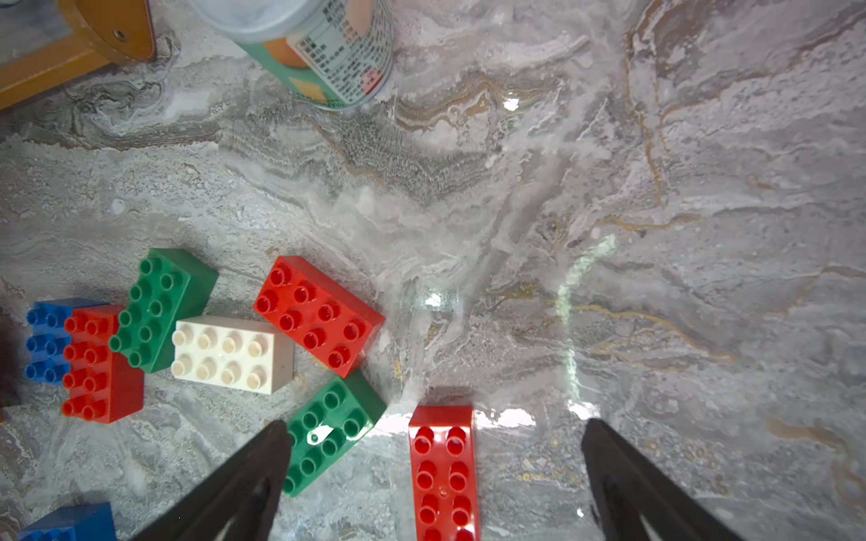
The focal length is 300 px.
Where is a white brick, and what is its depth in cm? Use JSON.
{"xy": [218, 344], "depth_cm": 17.1}
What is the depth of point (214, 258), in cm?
19.2
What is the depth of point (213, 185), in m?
0.191
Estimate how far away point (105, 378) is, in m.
0.186
